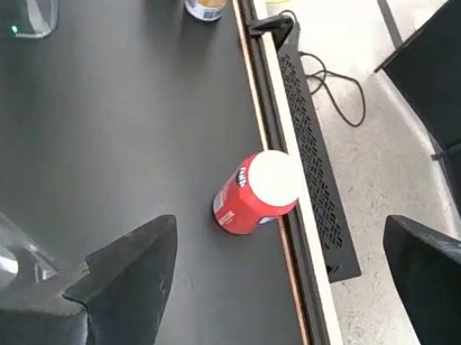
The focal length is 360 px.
How far should the jaws open to grab the red can? Answer in inches. Leave out the unit. Answer: 2.4
Could you estimate how far the red can is from the camera? Answer in inches. Leave out the unit. Answer: 13.0
